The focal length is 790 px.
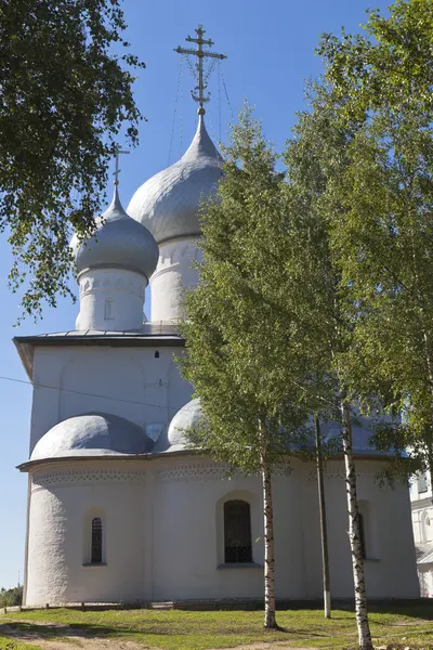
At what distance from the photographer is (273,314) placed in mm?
13328

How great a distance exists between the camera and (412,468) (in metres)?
16.3

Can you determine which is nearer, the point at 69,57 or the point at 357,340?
the point at 69,57

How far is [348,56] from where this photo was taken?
33.2ft

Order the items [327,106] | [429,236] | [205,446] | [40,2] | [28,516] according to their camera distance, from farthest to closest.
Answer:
[28,516] → [205,446] → [327,106] → [429,236] → [40,2]

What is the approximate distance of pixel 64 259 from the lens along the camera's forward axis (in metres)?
11.2

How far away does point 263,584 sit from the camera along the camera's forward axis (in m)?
19.1

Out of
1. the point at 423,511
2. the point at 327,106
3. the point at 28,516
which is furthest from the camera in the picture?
the point at 423,511

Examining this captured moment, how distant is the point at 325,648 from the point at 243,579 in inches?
284

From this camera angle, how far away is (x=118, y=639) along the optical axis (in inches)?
530

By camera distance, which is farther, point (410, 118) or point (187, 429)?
point (187, 429)

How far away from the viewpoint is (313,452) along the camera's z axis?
17.1m

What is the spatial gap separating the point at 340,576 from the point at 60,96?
1431 centimetres

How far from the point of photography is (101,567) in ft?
64.6

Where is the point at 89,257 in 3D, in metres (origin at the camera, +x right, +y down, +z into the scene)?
(-4.22, -2.25, 26.19)

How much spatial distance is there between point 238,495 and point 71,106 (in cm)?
1265

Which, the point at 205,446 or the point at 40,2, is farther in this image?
the point at 205,446

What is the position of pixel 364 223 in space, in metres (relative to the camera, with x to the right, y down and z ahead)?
(2.17, -1.48, 11.56)

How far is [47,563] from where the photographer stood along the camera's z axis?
19.9 meters

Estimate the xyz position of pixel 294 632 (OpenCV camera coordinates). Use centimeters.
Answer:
(143, 560, 1440)

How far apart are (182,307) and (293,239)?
726 centimetres

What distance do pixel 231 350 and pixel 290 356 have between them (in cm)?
200

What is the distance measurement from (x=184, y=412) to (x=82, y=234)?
34.4 ft
